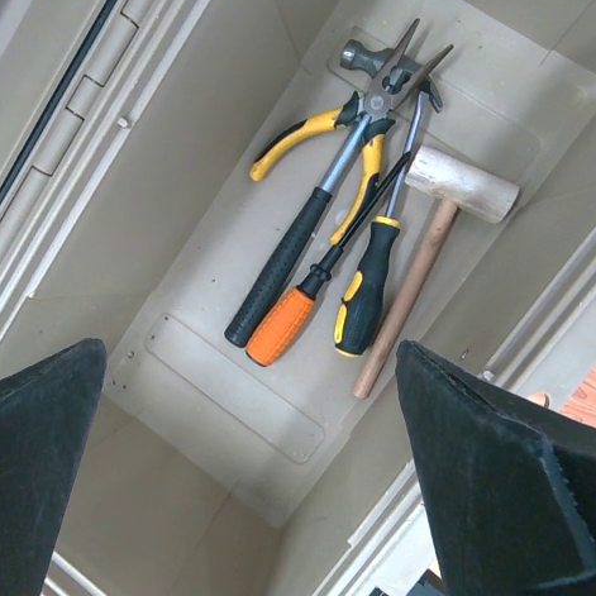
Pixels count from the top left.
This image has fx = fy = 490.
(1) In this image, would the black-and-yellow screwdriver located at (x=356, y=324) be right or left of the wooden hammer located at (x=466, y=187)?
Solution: left
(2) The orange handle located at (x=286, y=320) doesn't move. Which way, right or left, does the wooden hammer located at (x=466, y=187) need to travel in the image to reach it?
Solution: left
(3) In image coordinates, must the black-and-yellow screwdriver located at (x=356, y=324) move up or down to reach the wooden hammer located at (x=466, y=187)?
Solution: up
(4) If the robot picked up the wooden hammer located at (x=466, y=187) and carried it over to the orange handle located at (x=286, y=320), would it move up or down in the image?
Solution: down
